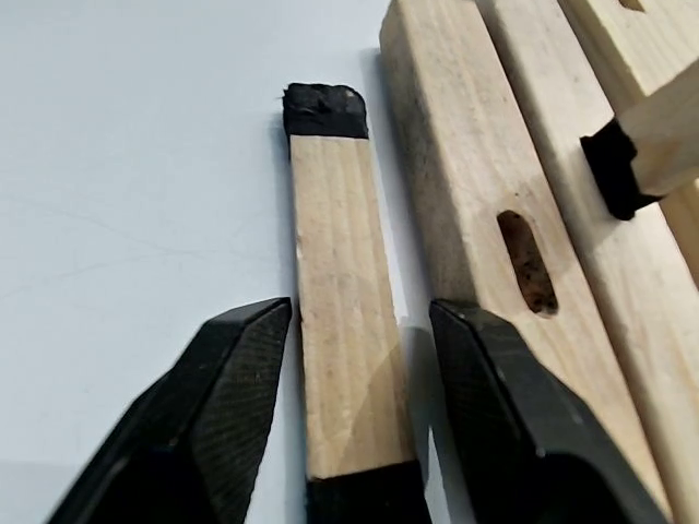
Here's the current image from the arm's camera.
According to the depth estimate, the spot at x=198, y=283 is 10 centimeters from the camera.
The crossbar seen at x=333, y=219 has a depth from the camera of 10 centimeters.
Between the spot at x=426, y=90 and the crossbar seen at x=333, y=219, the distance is 5 centimeters.
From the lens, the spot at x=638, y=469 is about 8 centimeters away.
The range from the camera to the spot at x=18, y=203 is 10 centimeters.
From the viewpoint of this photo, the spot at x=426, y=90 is 11 centimeters away.
